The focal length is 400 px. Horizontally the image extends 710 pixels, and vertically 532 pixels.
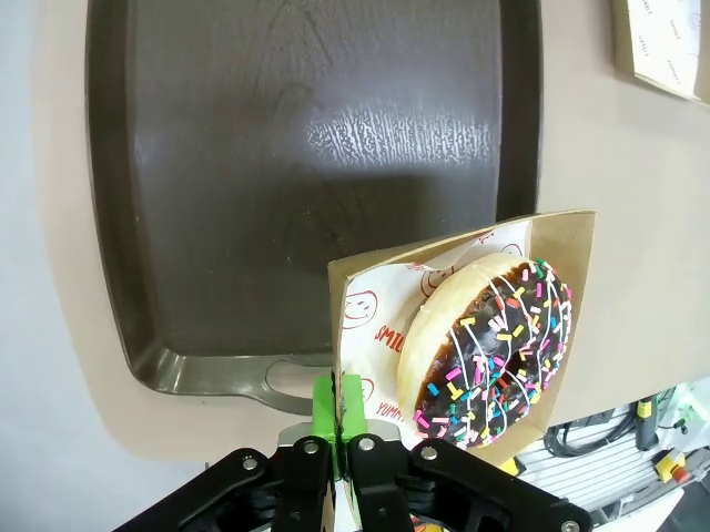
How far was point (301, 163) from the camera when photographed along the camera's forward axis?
0.819ft

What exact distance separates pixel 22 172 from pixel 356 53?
0.255 m

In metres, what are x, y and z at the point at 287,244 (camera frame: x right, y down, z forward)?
(-0.040, -0.020, 0.267)

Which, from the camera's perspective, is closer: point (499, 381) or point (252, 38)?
point (499, 381)

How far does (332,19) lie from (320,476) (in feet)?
0.809

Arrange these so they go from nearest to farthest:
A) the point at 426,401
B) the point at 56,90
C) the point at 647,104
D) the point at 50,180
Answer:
the point at 426,401 < the point at 56,90 < the point at 50,180 < the point at 647,104

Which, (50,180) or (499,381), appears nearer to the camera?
(499,381)

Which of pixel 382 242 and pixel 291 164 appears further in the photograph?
pixel 382 242

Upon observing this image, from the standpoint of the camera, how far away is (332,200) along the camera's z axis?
26.0cm

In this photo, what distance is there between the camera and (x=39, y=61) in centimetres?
19.7

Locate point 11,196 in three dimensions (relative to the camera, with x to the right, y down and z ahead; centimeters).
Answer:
(-25.7, -5.9, 22.6)

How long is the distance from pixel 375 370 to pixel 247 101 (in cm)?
18.1

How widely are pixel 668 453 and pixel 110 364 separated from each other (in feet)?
3.654

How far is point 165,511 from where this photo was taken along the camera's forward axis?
0.243ft

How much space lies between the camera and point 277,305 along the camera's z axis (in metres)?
0.282

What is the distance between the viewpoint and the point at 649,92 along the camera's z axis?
258 mm

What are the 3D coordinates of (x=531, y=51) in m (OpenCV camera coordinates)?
(0.121, -0.147, 0.219)

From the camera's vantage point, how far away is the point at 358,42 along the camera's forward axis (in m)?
0.226

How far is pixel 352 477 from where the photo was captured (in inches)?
3.52

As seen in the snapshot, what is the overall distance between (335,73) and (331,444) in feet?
0.703

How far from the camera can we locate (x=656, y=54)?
24.2cm

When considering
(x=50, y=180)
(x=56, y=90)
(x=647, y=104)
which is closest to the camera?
(x=56, y=90)

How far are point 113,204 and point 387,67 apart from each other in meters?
0.200
